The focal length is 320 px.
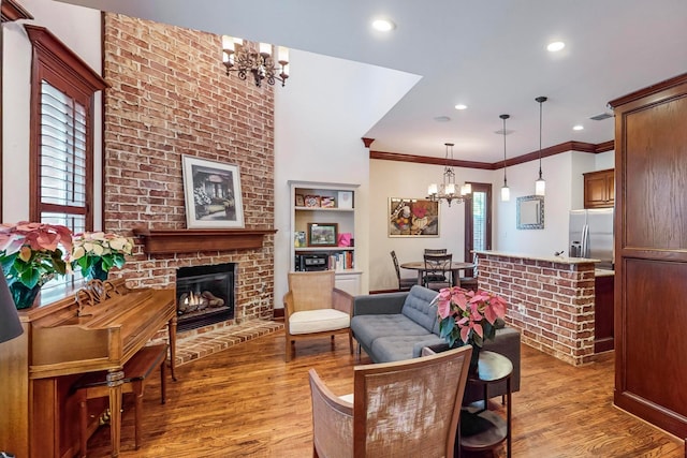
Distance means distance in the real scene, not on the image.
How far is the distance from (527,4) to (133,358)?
3.60 m

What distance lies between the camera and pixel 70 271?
2305mm

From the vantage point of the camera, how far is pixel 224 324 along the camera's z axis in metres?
4.12

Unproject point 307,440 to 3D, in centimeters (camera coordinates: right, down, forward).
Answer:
(-24, 139, 211)

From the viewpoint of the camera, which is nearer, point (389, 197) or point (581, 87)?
point (581, 87)

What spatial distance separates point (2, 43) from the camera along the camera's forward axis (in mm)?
1850

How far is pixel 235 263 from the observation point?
4234 millimetres

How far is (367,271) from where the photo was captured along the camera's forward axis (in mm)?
5266

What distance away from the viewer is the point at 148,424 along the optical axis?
2.27 meters

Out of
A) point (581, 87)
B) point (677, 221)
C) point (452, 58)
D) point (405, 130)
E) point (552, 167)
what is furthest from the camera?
point (552, 167)

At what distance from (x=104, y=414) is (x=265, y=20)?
300cm

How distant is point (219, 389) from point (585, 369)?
3409 millimetres

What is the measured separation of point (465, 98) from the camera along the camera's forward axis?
3637mm

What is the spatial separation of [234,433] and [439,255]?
394cm

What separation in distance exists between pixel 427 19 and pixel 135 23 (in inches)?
116

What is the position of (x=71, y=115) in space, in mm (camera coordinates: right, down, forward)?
(-2162, -904, 2553)

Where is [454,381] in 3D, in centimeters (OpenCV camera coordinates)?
(47, 65, 137)

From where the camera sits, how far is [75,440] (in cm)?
196

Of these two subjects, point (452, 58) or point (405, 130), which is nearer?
point (452, 58)

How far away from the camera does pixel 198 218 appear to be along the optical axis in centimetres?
374

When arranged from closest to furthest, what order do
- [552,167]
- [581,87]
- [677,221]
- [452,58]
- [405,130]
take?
[677,221]
[452,58]
[581,87]
[405,130]
[552,167]

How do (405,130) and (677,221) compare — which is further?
(405,130)

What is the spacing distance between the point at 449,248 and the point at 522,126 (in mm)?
2941
